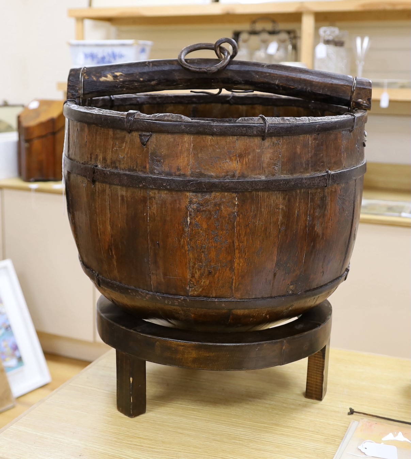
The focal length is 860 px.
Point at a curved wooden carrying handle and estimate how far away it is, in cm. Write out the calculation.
Position in the image: (218, 80)
Endpoints: (69, 76), (370, 85)
Apparent span = sqrt((370 - 69)^2 + (85 - 76)^2) = 301 px
True span ≈ 44.7 cm
Depth = focal length * true span / apparent span = 860 * 44.7 / 301 = 127.7 cm
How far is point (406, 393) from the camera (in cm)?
138.3
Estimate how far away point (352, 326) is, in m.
1.864
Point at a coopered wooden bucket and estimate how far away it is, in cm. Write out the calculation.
Position in the image: (215, 186)
Endpoints: (66, 176), (360, 197)
Apparent span = sqrt((360 - 66)^2 + (197 - 176)^2) = 295 px
True span ≈ 40.7 cm
Depth = focal length * true span / apparent span = 860 * 40.7 / 295 = 118.7 cm
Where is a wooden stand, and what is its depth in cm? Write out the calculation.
Position in the image: (210, 349)
Endpoints: (108, 344), (328, 347)
Apparent span = sqrt((328 - 108)^2 + (347 - 344)^2) = 220 px
True span ≈ 31.8 cm
Depth = focal length * true span / apparent span = 860 * 31.8 / 220 = 124.3 cm
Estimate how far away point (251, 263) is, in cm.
117.6
